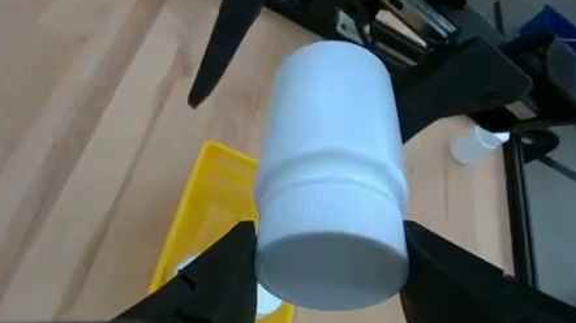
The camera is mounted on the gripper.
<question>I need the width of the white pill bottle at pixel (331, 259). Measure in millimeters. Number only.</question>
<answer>35</answer>
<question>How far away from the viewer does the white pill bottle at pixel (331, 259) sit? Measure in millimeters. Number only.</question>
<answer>89</answer>
